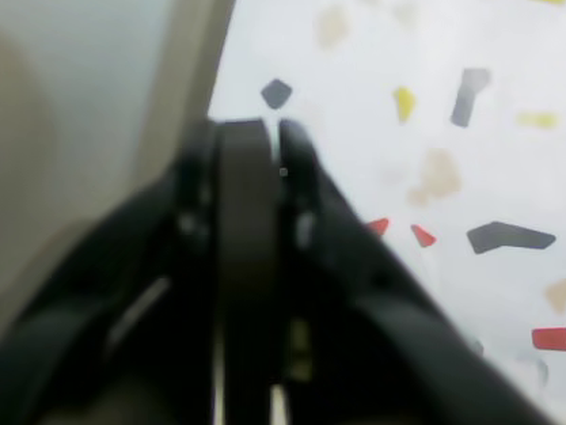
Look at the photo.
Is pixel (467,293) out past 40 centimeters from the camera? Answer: no
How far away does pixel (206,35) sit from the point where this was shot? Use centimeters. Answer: 18.1 centimeters
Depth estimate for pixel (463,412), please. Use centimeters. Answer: 6.9 centimeters
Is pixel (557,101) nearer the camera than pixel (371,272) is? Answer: no
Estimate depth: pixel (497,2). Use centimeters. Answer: 18.0 centimeters
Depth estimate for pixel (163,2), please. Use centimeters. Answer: 18.2 centimeters
